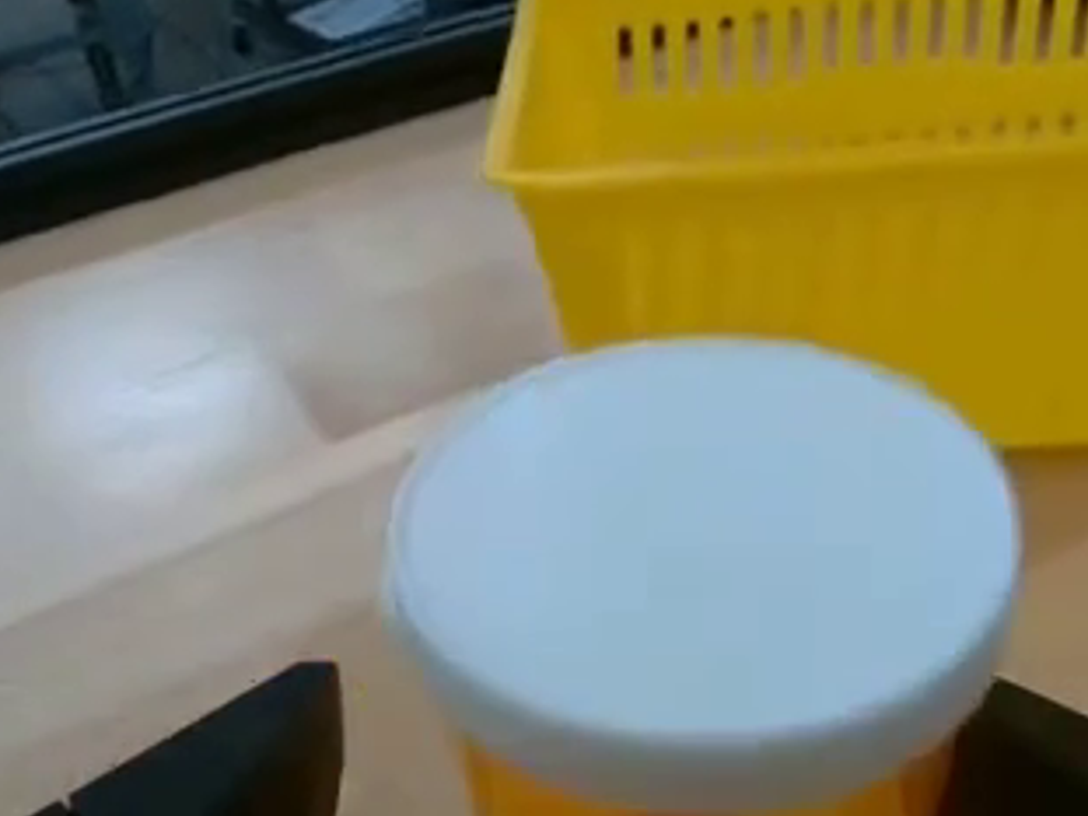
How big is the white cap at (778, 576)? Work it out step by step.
True span ≈ 4.0 cm
Edge pixels: (386, 576), (1016, 576)
Span in pixels = 1016 − 386 = 630 px
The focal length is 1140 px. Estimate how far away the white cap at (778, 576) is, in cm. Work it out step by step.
Depth = focal length × true span ÷ span in pixels = 1140 × 4.0 ÷ 630 = 7.2 cm
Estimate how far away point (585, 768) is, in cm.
6.6
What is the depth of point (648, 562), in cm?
7.3
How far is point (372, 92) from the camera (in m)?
0.334
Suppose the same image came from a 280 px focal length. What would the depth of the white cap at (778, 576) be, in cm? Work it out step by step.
Depth = focal length × true span ÷ span in pixels = 280 × 4.0 ÷ 630 = 1.8 cm
